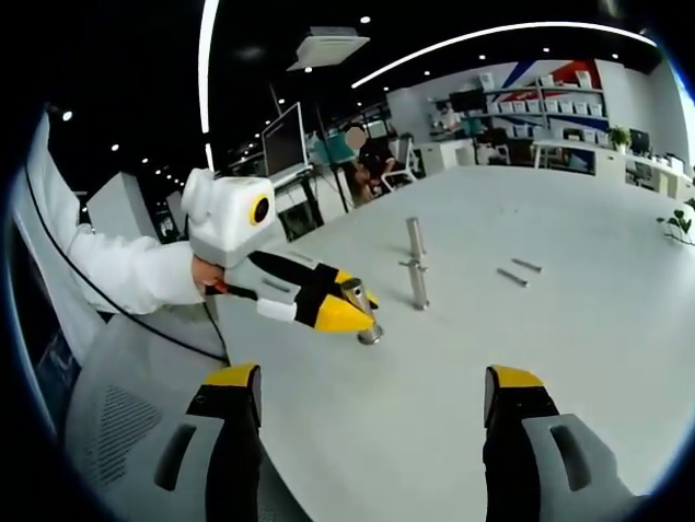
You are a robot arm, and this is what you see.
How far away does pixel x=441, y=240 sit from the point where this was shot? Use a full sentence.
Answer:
Looking through the camera, pixel x=441, y=240 is about 39.6 cm away.
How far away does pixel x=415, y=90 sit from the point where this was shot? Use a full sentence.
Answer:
Looking through the camera, pixel x=415, y=90 is about 421.4 cm away.
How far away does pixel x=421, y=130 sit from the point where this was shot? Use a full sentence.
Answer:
Looking through the camera, pixel x=421, y=130 is about 460.2 cm away.
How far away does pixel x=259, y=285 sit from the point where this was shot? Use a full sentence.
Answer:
Looking through the camera, pixel x=259, y=285 is about 17.6 cm away.
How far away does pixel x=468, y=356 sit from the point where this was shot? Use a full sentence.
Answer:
Looking through the camera, pixel x=468, y=356 is about 18.2 cm away.
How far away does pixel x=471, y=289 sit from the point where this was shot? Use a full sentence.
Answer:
Looking through the camera, pixel x=471, y=289 is about 26.0 cm away.
